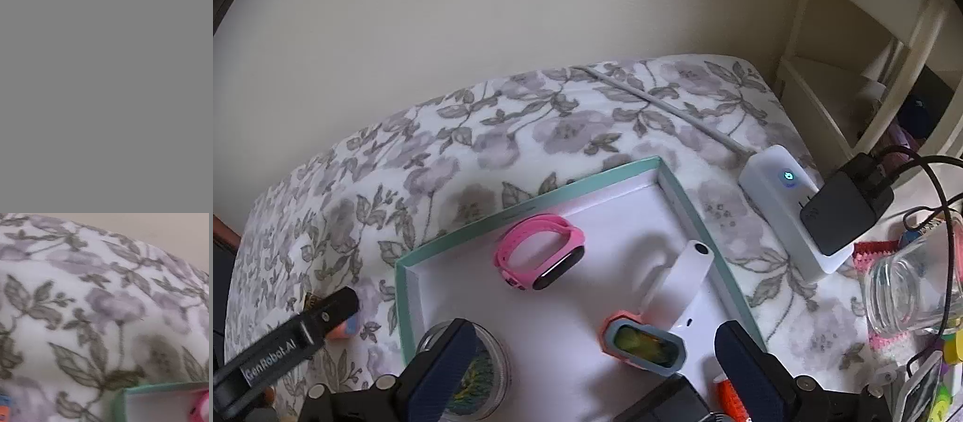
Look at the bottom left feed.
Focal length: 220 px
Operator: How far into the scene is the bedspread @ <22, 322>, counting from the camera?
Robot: Around 20.8 cm.
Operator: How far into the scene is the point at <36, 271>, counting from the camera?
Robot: Around 25.0 cm.
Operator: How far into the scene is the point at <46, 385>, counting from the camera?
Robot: Around 18.0 cm.
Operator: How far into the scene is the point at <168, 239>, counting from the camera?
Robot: Around 35.5 cm.
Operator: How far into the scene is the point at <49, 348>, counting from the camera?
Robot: Around 20.1 cm.
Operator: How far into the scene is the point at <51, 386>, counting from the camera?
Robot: Around 18.1 cm.
